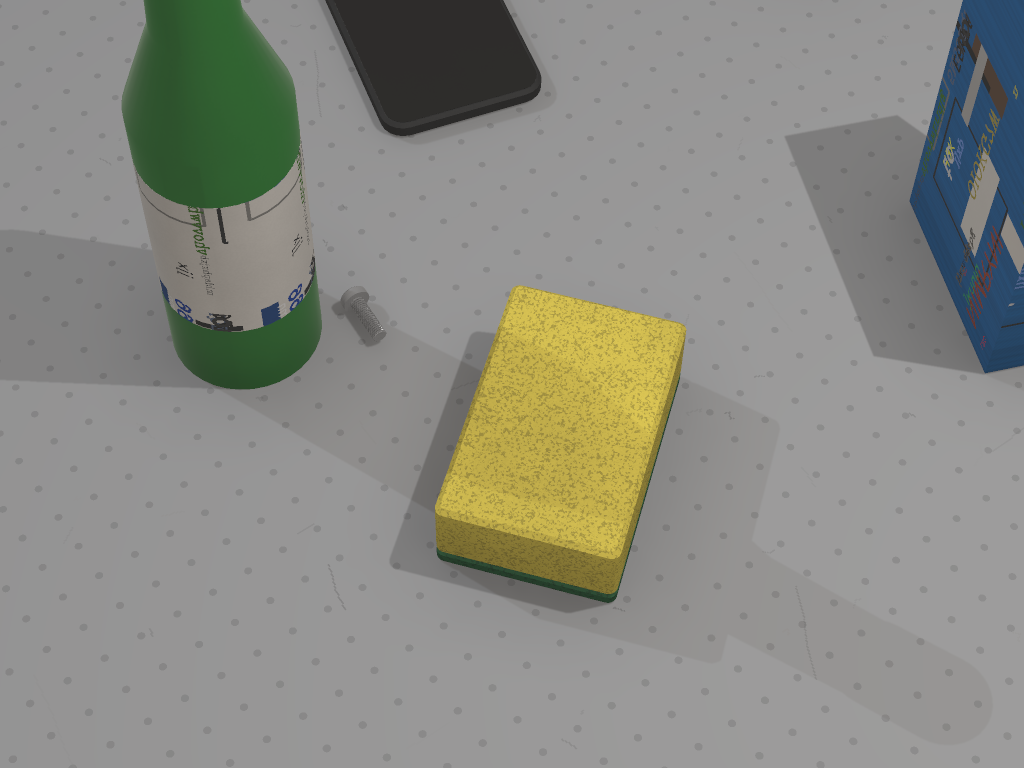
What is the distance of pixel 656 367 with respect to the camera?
0.79 meters

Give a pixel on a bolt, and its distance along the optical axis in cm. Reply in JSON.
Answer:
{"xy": [362, 310], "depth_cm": 84.1}

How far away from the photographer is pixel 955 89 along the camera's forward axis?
31.81 inches

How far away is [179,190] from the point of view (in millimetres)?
728

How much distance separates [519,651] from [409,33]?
298 millimetres

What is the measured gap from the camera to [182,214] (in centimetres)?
74.0

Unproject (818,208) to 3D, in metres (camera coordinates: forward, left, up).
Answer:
(0.882, -0.128, 0.073)

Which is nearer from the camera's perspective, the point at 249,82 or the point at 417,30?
the point at 249,82

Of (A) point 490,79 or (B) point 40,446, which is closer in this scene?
(B) point 40,446

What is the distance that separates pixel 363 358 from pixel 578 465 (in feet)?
0.38

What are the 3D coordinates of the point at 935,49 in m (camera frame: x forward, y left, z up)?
(0.931, -0.186, 0.147)

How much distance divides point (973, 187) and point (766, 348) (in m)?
0.10

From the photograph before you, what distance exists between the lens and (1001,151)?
0.78m

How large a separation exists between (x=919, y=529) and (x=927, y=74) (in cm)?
22.9

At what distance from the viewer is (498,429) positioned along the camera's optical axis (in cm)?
77.8

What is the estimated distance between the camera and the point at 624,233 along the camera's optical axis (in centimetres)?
87.4

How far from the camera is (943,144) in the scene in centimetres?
83.2

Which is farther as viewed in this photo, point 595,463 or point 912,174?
point 912,174
